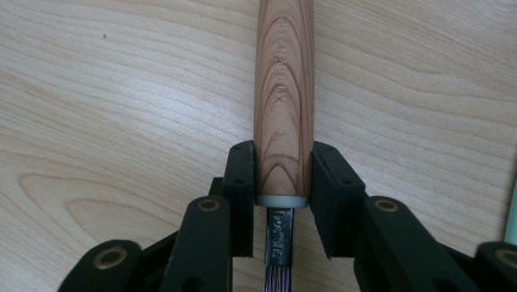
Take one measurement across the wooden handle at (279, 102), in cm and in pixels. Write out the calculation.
Real size ≈ 2.0 cm
Edges: (255, 102), (312, 104)
Size in pixels = √((312 − 255)² + (104 − 102)²) = 57 px
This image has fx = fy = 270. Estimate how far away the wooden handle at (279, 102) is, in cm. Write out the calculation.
Distance from the camera = focal length × real size / size in pixels = 270 × 2.0 / 57 = 9.5 cm
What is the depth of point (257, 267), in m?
0.12
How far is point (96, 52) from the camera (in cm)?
13.8
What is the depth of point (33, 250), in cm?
12.1
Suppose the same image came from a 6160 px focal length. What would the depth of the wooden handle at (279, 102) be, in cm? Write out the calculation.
Distance from the camera = focal length × real size / size in pixels = 6160 × 2.0 / 57 = 216.1 cm
